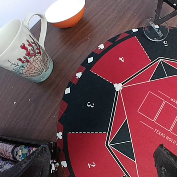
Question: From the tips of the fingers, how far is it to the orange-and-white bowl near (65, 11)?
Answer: That's about 37.9 cm.

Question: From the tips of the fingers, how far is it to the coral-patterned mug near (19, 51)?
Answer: That's about 19.8 cm.

